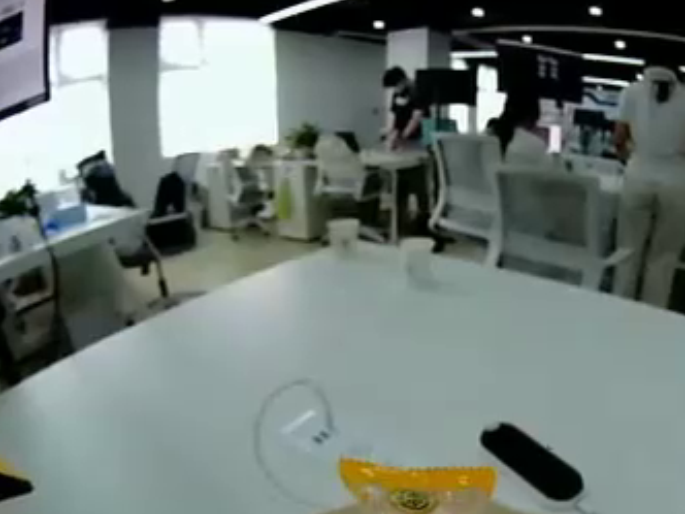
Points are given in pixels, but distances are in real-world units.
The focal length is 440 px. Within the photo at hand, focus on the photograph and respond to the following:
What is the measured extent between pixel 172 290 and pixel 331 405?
2.979 metres

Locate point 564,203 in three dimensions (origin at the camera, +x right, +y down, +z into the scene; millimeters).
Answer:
(799, -222, 1454)

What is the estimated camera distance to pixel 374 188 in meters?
3.923

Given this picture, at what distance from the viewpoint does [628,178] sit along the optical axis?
5.832ft

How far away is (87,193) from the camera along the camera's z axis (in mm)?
3922

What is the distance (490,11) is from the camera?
508.0cm

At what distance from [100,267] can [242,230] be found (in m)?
2.811

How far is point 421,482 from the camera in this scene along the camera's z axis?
122mm

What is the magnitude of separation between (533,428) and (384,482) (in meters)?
0.353

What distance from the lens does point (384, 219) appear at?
14.044 ft

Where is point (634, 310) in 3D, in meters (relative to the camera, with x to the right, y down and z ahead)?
(0.527, 0.082, 0.663)

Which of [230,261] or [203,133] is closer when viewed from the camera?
[230,261]

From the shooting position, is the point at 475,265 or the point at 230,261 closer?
the point at 475,265

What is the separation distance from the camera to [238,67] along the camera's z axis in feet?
16.845

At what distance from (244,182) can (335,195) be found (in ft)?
4.351

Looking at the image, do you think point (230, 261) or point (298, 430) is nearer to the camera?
point (298, 430)

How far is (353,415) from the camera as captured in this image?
45.8 centimetres

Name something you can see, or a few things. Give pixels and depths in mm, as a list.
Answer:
- yellow wrapped snack (415, 498): 114 mm
